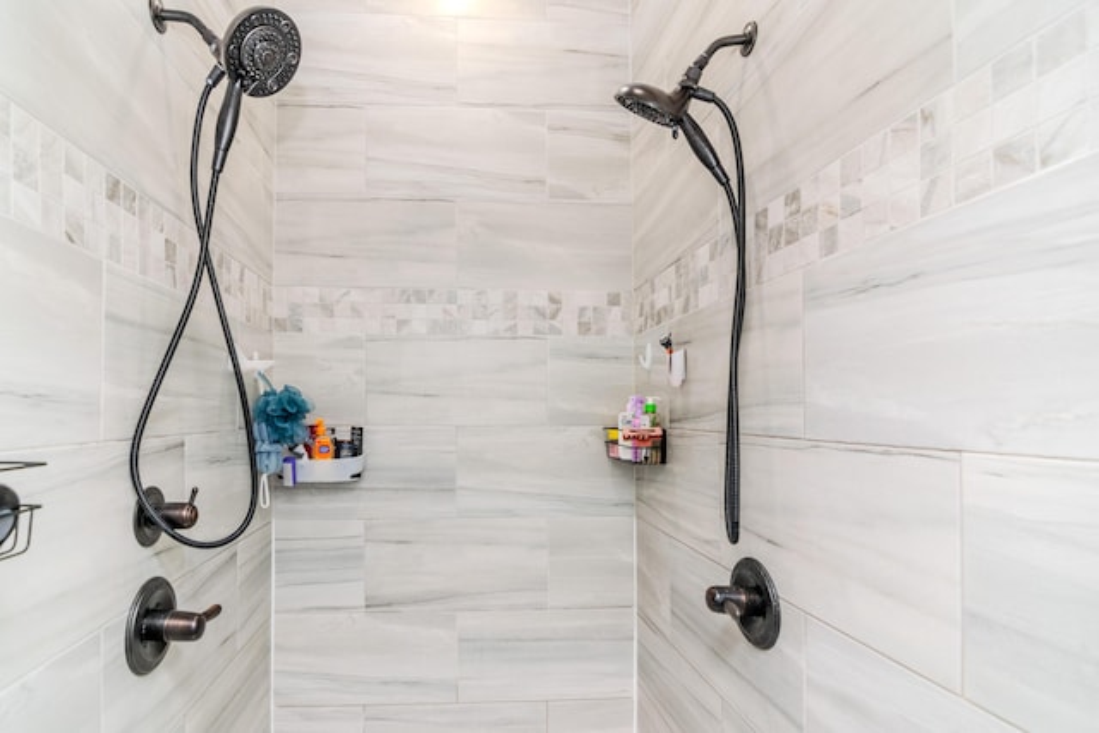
Query: What is the distance between the spot at pixel 122,630 and the handheld shower head at 261,50, measured point to point in centimetres? A rough figure will do.
Result: 88 cm
Query: What is the distance between the spot at pixel 902,496 and the spot at pixel 98,469, measured point to point in centimetres? A rough figure will do.
Result: 101 cm
Query: Tell me how far into the scene the handheld shower head at 261,50 sits, measured from the camera. Measure in centimetres. A rough figure will do.
Result: 125 cm
Query: How much depth separates the spot at pixel 972,452 from the spot at pixel 98,469 in centimetres? A rough figure will do.
Result: 26 cm
Query: What's the z-distance of the spot at pixel 902,496 from the camera in centimetres? A rough figure will do.
Result: 92 cm
Query: depth of the spot at pixel 122,630
Measure in centimetres. A rough figure will do.
Result: 113 cm
